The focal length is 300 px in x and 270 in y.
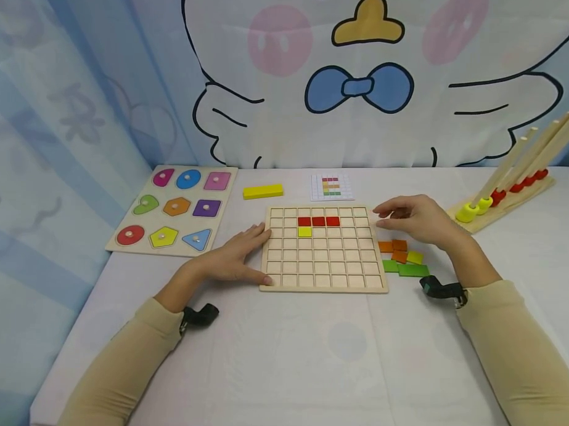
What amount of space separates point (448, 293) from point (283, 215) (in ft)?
1.105

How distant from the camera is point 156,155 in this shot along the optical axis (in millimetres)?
760

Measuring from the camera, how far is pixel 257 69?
559 millimetres

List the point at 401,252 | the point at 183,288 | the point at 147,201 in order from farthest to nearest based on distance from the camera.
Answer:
the point at 147,201
the point at 401,252
the point at 183,288

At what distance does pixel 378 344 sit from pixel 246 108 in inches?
21.58

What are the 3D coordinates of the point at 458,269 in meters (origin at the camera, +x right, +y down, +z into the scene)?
(0.260, 0.094, 0.458)

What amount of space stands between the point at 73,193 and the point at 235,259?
0.328 m

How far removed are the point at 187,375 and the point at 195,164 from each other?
52.0 centimetres

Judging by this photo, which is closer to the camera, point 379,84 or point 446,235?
point 446,235

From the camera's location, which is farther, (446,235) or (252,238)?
(252,238)

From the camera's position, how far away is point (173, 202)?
68.5 centimetres

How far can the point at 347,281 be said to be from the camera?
0.537 metres

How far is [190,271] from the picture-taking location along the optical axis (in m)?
0.463

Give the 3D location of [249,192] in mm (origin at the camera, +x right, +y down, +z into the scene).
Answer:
(-81, -54, 694)

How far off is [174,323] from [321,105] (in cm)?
52.6

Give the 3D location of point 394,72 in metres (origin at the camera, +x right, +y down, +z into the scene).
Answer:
(0.205, -0.290, 0.577)

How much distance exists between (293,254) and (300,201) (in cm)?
15.5

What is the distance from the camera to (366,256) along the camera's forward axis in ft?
1.879

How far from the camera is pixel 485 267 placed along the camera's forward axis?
43.7 cm

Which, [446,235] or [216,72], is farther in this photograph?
[216,72]

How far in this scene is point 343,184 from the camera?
0.709 meters

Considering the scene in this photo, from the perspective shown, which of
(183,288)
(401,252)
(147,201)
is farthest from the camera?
(147,201)

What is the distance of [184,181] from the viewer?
727mm
